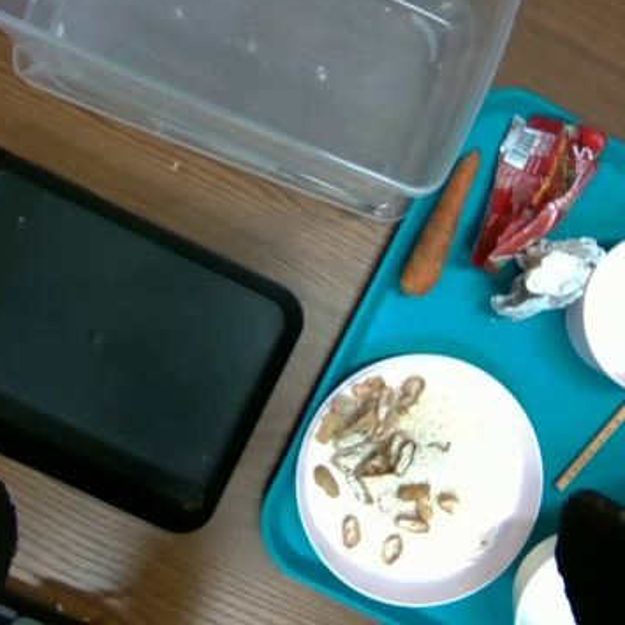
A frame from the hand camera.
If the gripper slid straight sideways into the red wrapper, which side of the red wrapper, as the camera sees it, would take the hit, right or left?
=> left
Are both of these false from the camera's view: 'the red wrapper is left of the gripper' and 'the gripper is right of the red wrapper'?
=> yes
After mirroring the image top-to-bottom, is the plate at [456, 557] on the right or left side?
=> right
